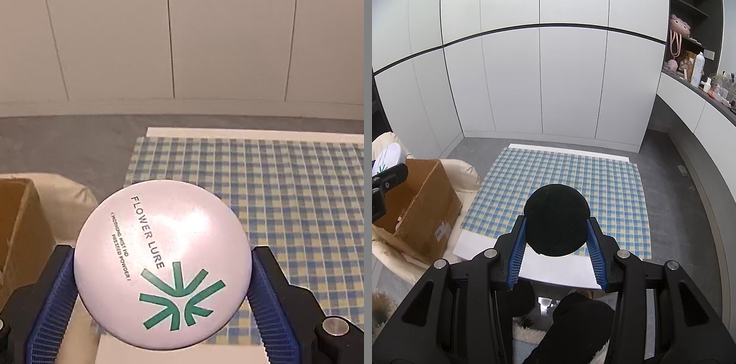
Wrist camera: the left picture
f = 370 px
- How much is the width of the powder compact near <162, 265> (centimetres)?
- 5.3 centimetres.
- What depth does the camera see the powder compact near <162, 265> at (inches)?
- 4.0 inches.
